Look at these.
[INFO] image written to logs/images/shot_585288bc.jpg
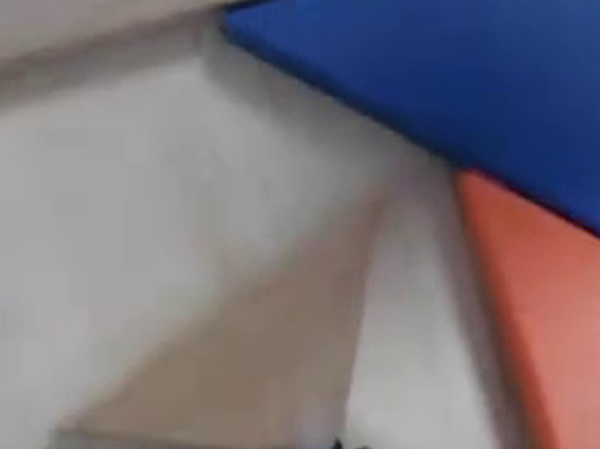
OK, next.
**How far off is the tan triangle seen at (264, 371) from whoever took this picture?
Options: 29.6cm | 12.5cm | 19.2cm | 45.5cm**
12.5cm

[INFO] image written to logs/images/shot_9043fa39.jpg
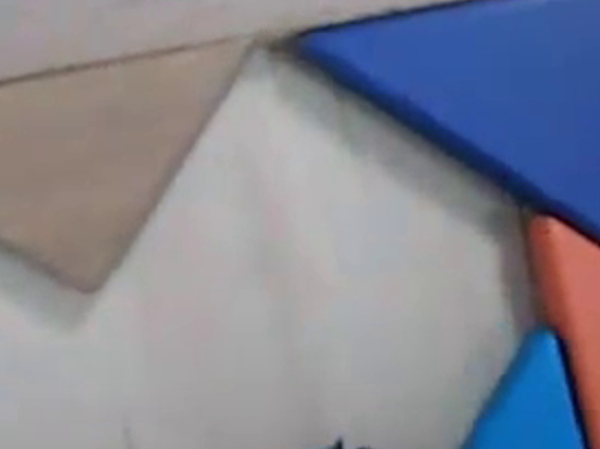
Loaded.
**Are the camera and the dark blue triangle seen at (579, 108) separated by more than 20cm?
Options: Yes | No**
No

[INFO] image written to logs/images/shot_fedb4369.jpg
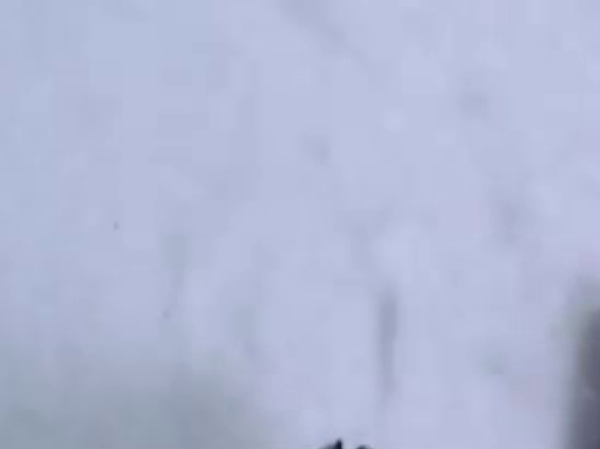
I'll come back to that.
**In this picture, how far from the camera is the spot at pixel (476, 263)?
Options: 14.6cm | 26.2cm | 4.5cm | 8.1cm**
14.6cm

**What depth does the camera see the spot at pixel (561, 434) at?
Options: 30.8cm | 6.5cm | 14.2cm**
14.2cm

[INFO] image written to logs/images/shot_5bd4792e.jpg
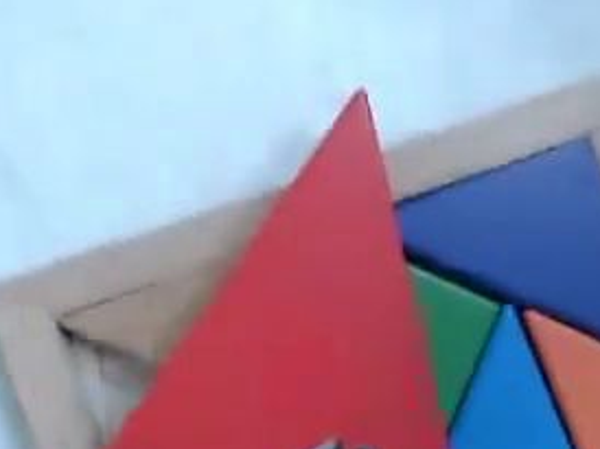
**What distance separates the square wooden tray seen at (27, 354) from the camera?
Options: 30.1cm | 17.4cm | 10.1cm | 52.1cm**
17.4cm

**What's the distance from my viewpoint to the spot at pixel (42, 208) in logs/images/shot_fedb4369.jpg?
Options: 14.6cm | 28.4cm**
14.6cm

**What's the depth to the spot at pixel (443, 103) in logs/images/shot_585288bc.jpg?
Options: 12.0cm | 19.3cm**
12.0cm

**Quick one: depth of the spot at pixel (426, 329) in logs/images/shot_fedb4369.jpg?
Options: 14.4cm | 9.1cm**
14.4cm

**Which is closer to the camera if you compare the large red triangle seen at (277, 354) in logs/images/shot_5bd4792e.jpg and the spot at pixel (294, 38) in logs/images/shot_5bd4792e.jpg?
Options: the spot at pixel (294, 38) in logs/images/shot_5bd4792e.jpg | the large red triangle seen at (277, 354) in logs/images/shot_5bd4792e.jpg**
the large red triangle seen at (277, 354) in logs/images/shot_5bd4792e.jpg

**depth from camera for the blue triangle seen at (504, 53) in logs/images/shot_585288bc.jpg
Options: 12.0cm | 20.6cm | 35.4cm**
12.0cm

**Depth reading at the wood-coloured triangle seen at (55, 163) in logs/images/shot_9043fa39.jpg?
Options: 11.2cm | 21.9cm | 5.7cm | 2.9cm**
11.2cm

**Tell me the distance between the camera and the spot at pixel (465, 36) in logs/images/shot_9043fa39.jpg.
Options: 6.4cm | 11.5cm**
11.5cm

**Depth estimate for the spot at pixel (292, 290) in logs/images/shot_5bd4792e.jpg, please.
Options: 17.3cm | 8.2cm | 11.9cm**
17.3cm

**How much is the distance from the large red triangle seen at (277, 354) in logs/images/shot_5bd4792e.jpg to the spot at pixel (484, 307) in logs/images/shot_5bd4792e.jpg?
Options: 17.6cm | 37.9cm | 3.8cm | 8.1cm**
3.8cm

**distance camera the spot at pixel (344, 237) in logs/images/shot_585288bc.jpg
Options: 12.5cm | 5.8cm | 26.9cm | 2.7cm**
12.5cm

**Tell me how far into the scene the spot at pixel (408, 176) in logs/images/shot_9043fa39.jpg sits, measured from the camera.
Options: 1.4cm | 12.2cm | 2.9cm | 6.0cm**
12.2cm

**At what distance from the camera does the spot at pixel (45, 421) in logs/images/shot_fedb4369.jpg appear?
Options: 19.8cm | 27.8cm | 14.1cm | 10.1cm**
14.1cm

